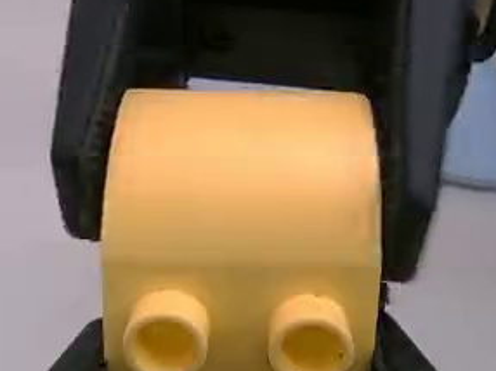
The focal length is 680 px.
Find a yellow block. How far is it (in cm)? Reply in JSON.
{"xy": [241, 257], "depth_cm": 7.6}
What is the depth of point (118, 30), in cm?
8.7
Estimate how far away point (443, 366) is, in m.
0.381
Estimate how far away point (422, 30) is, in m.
0.085
